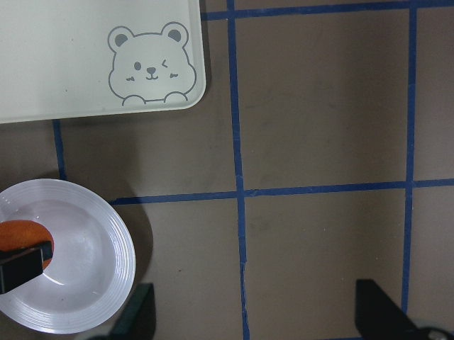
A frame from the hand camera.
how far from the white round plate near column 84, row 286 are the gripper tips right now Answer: about 40.0 cm
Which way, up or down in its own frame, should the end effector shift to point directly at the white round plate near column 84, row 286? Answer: down
